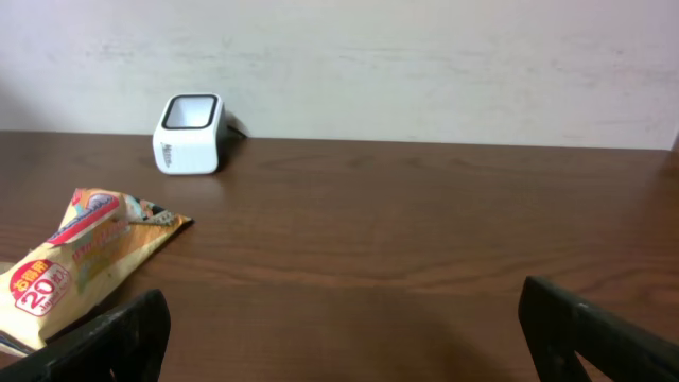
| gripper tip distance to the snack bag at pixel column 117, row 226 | 290 mm |
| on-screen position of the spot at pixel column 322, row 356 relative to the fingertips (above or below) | below |
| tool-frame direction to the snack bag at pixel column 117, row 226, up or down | down |
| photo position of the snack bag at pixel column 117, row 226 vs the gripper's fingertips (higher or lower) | higher |
